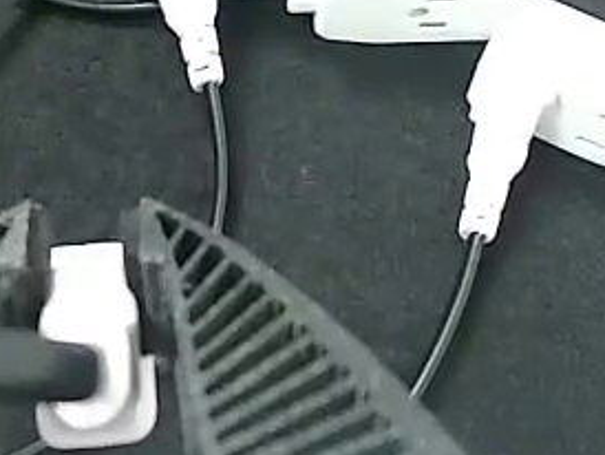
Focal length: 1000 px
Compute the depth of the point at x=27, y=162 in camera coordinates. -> 0.230 metres
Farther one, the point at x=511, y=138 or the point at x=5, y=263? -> the point at x=511, y=138
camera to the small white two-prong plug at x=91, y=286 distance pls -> 0.120 metres
